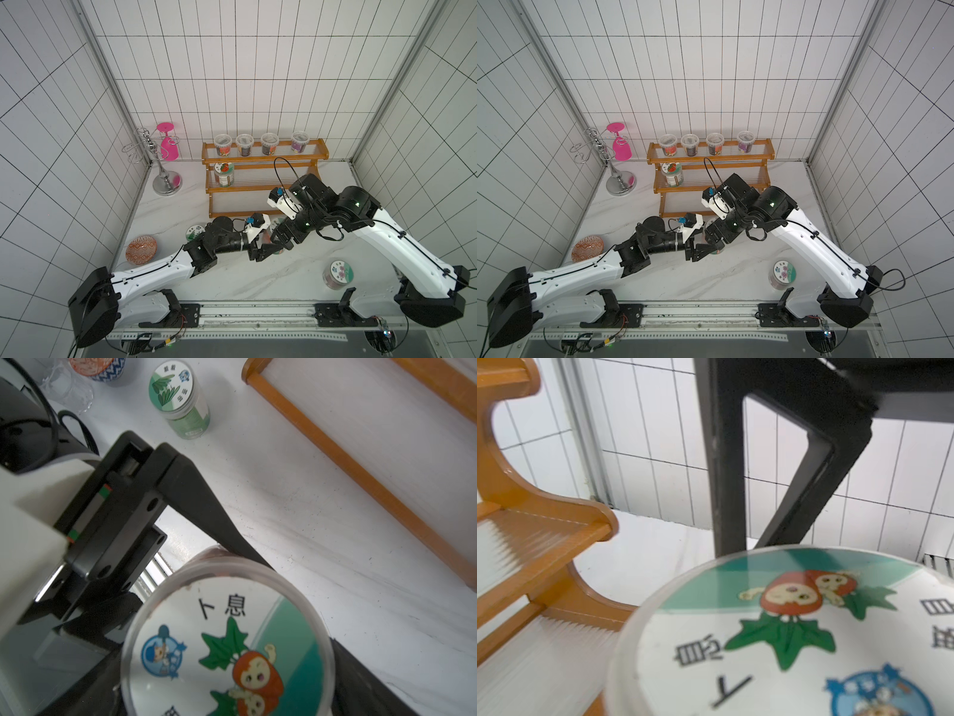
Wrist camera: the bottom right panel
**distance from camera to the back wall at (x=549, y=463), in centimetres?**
79.1 centimetres.

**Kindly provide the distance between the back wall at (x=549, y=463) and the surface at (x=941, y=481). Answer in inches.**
29.9 inches.

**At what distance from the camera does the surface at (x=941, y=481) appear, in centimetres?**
50.3 centimetres.

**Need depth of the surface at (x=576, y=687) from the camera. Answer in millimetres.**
413 millimetres.

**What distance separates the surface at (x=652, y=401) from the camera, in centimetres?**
69.7 centimetres.

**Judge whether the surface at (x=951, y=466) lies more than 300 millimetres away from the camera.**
Yes.

